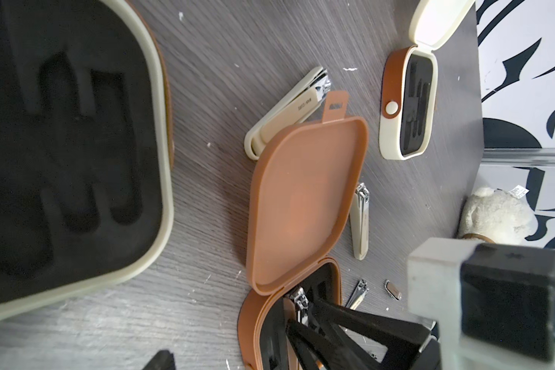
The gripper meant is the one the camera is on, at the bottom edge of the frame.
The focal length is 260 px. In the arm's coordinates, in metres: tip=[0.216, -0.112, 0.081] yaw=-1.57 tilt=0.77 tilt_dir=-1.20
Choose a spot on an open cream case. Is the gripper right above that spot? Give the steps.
Open cream case: pixel (14, 159)
Going straight down, the gripper lands at: (166, 296)
Offset right in the image ≈ -0.054 m
Offset up in the image ≈ 0.071 m
Image right, in the arm's axes = (cos(yaw), sin(yaw)) = (cos(-1.57), sin(-1.57)) = (0.001, -1.000)
Image up, in the arm's axes = (-sin(yaw), cos(yaw)) = (1.000, 0.001)
Move = offset right × image right + offset up × image up = -0.054 × (0.001, -1.000) + 0.071 × (1.000, 0.001) = (0.071, 0.054) m
Target = tip + move = (0.216, -0.112) + (0.071, 0.054) = (0.287, -0.058) m
Distance to move = √(0.071² + 0.054²) = 0.089 m
Lined up (within 0.02 m)? 0.089 ≥ 0.02, so no
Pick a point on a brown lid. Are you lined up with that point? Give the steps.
Brown lid: pixel (304, 199)
Going straight down, the gripper lands at: (166, 296)
Offset right in the image ≈ 0.083 m
Offset up in the image ≈ 0.048 m
Image right, in the arm's axes = (cos(yaw), sin(yaw)) = (cos(-1.57), sin(-1.57)) = (0.001, -1.000)
Image up, in the arm's axes = (-sin(yaw), cos(yaw)) = (1.000, 0.001)
Move = offset right × image right + offset up × image up = 0.083 × (0.001, -1.000) + 0.048 × (1.000, 0.001) = (0.048, -0.083) m
Target = tip + move = (0.216, -0.112) + (0.048, -0.083) = (0.264, -0.195) m
Distance to move = √(0.048² + (-0.083)²) = 0.096 m
Lined up (within 0.02 m)? 0.096 ≥ 0.02, so no
